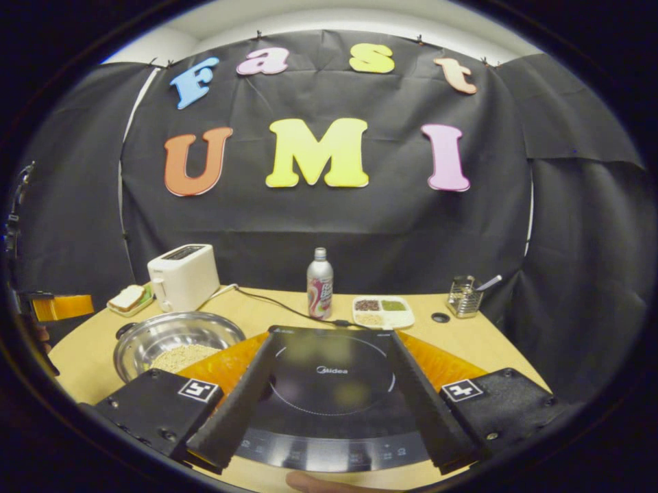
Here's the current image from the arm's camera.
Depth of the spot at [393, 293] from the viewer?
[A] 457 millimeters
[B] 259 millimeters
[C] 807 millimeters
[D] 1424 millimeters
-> C
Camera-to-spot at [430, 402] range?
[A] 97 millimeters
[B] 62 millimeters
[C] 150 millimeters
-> B
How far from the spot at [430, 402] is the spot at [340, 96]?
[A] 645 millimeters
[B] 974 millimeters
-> B
